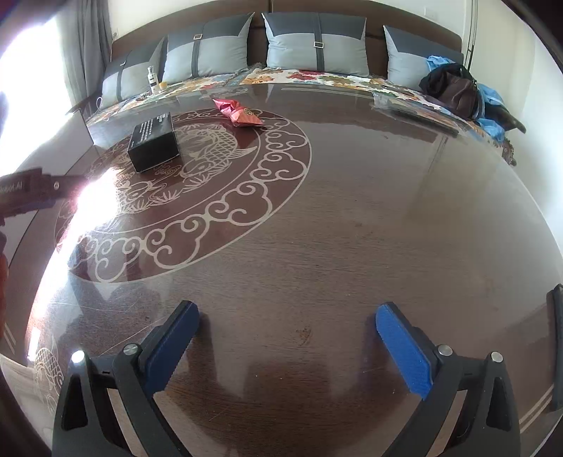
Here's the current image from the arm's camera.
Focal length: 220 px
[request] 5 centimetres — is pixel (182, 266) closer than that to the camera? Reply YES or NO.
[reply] NO
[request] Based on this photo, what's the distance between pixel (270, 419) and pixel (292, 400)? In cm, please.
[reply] Around 1.5 centimetres.
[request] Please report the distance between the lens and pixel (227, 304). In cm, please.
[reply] That's 11.8 centimetres.
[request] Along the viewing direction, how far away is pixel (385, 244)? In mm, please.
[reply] 141 millimetres.
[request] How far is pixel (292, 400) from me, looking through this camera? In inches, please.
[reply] 3.4 inches, roughly.
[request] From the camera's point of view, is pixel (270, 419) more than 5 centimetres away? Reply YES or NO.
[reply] YES
